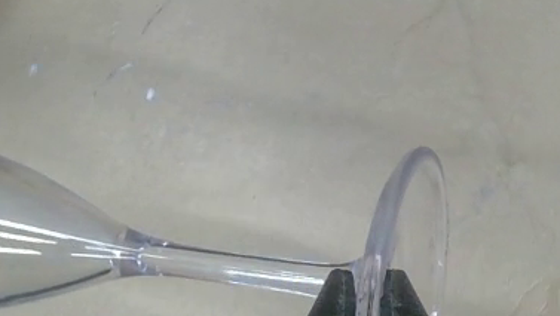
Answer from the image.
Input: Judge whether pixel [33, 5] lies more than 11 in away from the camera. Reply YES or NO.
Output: YES
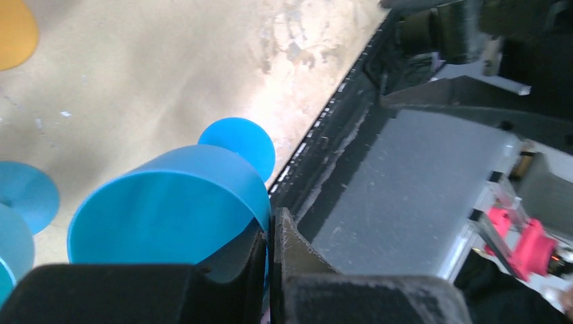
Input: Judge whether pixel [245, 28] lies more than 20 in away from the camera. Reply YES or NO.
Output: NO
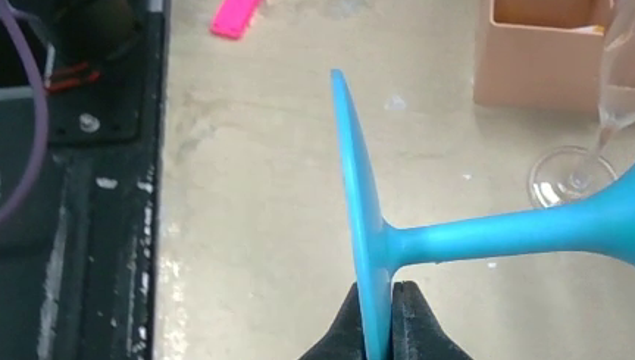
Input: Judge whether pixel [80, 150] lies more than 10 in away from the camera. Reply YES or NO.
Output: YES
